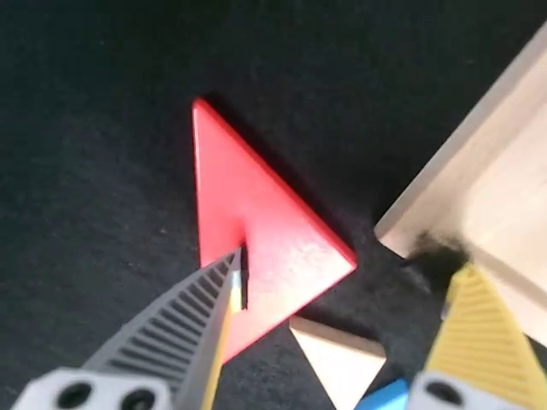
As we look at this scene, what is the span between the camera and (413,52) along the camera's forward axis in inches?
3.92

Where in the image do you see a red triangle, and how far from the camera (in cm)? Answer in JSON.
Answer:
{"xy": [266, 213], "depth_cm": 11.5}

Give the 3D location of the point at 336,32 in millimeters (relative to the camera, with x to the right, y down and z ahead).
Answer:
(18, -42, 99)

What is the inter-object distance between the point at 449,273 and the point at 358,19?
0.08 m

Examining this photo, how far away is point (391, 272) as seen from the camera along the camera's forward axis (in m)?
0.12

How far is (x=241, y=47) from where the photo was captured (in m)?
0.10

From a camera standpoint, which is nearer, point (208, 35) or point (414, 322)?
point (208, 35)

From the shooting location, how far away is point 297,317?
13.2cm

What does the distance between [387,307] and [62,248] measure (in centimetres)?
10.7

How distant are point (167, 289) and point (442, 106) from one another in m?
0.10

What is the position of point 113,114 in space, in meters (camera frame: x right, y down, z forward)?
(-0.043, -0.025, 0.112)

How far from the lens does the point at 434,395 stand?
0.230 feet

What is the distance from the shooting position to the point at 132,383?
0.07m

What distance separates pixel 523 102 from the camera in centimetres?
9.4

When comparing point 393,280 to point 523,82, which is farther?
point 393,280

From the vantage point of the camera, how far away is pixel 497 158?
101mm

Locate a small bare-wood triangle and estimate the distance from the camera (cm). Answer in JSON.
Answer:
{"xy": [342, 359], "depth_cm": 12.8}
